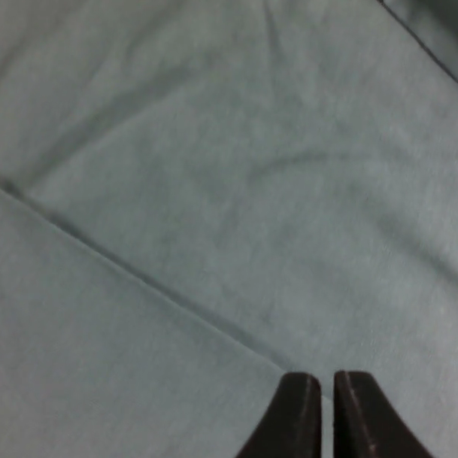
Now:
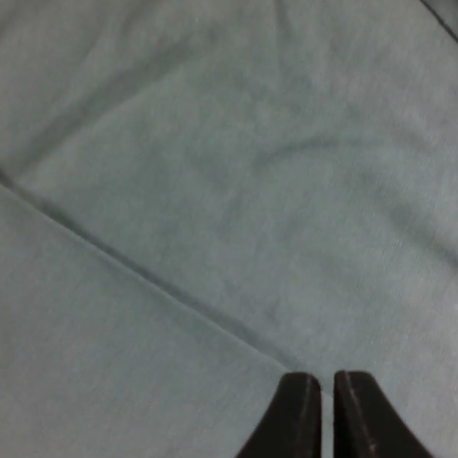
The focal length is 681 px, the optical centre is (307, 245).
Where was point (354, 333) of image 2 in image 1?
[345, 336]
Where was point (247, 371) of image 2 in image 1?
[243, 372]
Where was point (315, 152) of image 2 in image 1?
[306, 165]
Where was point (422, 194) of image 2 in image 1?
[407, 204]
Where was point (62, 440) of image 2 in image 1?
[68, 438]
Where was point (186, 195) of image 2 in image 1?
[186, 206]
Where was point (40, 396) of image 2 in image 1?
[47, 396]
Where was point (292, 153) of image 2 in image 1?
[285, 166]
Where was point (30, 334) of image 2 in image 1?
[38, 337]
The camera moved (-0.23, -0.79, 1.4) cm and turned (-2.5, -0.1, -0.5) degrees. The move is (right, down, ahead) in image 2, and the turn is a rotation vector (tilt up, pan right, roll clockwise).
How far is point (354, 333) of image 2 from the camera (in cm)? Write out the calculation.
Same point in image 1: (345, 336)
Lens distortion: small
Without the rotation = (345, 336) rotated by (2.5, 0.1, 0.5) degrees = (345, 306)
Shift in y = 306 - 333 = -27 px
Pixels from centre = 306 - 245 = 61 px
Depth = (focal length × move down - pixels from centre × move ahead) / shift = (681 × (-0.79) - 61 × 1.4) / (-27) = (-537.99 - 85.4) / (-27) = -623.39 / (-27) = 23.1 cm
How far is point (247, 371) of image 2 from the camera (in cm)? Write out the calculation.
Same point in image 1: (243, 372)
Lens distortion: small
Without the rotation = (243, 372) rotated by (2.5, 0.1, 0.5) degrees = (244, 341)
Shift in y = 341 - 371 = -30 px
Pixels from centre = 341 - 245 = 96 px
Depth = (focal length × move down - pixels from centre × move ahead) / shift = (681 × (-0.79) - 96 × 1.4) / (-30) = (-537.99 - 134.4) / (-30) = -672.39 / (-30) = 22.4 cm
